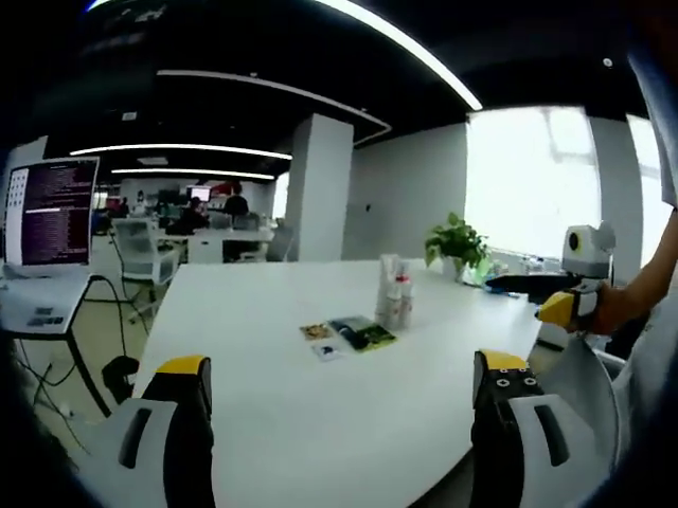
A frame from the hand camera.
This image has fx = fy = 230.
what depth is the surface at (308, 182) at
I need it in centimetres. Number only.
296.8
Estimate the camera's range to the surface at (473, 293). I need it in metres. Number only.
0.884
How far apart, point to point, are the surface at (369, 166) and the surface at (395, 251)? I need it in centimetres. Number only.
161.7
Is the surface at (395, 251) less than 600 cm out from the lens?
Yes
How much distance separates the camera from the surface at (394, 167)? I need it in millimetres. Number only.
3303
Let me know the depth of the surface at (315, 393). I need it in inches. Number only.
11.5
